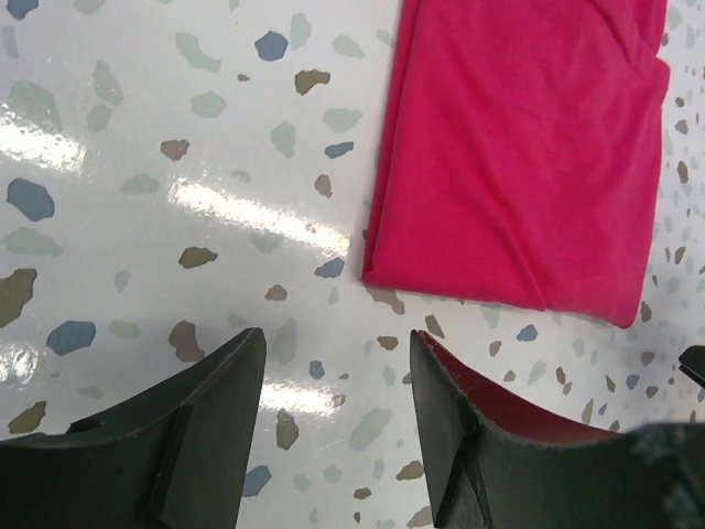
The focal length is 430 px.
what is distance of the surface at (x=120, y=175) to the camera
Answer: 6.4in
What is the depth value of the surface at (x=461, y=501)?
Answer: 3.2in
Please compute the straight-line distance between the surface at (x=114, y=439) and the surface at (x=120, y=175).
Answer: 5.2in
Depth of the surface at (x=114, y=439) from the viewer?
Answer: 2.4in
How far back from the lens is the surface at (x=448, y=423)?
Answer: 3.6in
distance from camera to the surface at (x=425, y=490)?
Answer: 9.6in
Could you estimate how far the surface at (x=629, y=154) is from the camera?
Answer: 11.2in
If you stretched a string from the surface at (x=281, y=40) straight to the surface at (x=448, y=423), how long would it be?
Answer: 7.0in
